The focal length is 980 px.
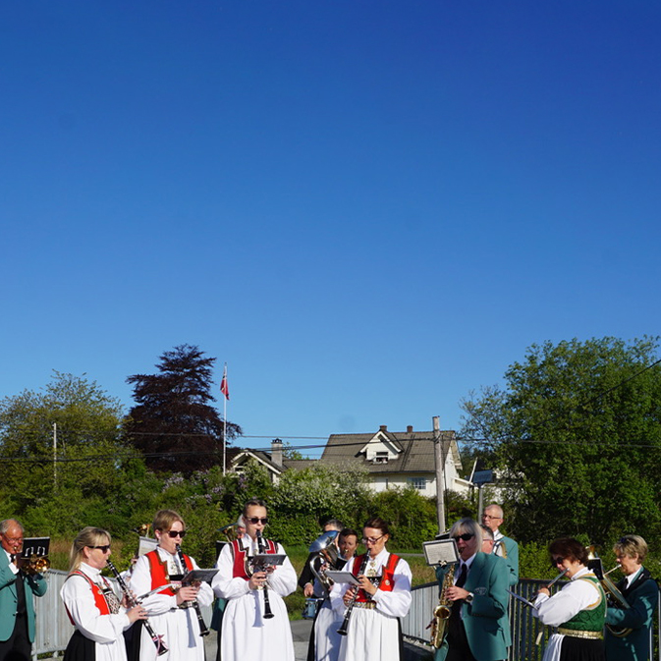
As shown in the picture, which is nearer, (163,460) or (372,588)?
(372,588)

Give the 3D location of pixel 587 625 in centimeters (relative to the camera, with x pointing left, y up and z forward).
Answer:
(-182, -209, 692)

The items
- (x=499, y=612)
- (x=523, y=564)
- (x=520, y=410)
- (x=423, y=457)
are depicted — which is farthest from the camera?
(x=423, y=457)

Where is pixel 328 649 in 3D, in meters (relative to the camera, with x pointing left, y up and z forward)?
(0.02, -3.13, 9.44)

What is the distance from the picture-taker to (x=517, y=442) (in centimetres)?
4919

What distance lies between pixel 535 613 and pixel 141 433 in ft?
158

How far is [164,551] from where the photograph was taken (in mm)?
7399

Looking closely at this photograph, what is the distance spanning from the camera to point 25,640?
8.88m

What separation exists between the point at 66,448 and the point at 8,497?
5.64 metres

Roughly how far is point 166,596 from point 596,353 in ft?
152

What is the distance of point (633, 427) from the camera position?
48473mm

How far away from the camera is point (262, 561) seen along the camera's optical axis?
293 inches

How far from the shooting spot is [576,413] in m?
49.6

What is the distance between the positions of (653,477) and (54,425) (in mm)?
31420

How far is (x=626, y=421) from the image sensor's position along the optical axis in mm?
48975

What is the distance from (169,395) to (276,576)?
1909 inches

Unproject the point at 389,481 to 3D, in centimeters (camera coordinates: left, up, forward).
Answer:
(-428, -1106, 7112)

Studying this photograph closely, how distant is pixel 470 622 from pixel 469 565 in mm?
483

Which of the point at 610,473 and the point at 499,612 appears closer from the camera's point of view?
the point at 499,612

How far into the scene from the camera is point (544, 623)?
7.05m

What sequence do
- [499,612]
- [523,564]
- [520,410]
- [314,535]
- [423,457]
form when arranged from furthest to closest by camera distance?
[423,457], [520,410], [314,535], [523,564], [499,612]

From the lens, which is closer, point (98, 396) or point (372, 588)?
point (372, 588)

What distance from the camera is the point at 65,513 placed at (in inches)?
1552
